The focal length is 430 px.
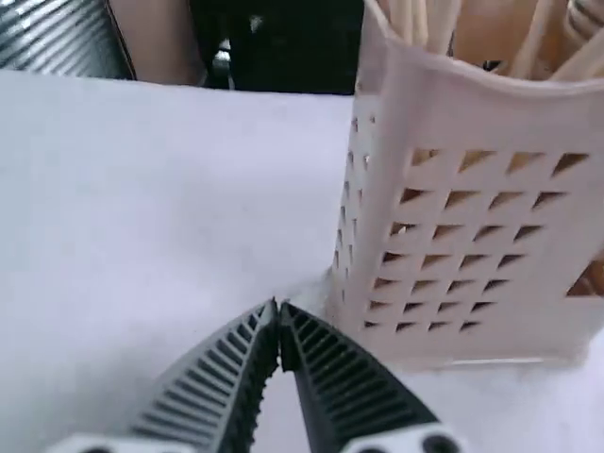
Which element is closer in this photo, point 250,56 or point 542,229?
point 542,229

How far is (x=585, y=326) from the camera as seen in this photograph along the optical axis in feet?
0.70

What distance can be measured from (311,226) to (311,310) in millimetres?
73

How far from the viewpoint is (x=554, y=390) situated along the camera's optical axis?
0.729 feet

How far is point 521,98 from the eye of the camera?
0.12 meters

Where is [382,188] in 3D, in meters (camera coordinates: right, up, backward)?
(0.028, 0.014, -0.149)

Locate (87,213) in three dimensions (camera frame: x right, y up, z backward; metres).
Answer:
(-0.150, 0.010, -0.298)

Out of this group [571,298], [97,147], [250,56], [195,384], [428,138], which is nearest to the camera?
[195,384]

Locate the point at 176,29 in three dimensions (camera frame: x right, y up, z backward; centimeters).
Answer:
(-36.9, 58.1, -125.9)

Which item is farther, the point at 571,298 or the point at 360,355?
the point at 571,298

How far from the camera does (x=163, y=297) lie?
0.826 ft

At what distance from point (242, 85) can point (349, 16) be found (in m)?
0.22

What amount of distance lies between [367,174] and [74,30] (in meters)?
0.97

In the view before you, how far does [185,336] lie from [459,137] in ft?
0.58

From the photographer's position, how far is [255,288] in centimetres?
26.0

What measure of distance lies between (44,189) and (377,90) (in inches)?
10.91

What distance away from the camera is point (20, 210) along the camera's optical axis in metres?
0.30

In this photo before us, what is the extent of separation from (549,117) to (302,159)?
0.800ft

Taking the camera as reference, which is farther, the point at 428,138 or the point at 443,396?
the point at 443,396

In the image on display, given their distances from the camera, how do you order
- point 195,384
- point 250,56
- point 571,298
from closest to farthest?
point 195,384, point 571,298, point 250,56

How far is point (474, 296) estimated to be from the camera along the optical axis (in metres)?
0.19

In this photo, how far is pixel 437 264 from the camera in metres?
0.17

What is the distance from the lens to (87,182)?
0.32 metres
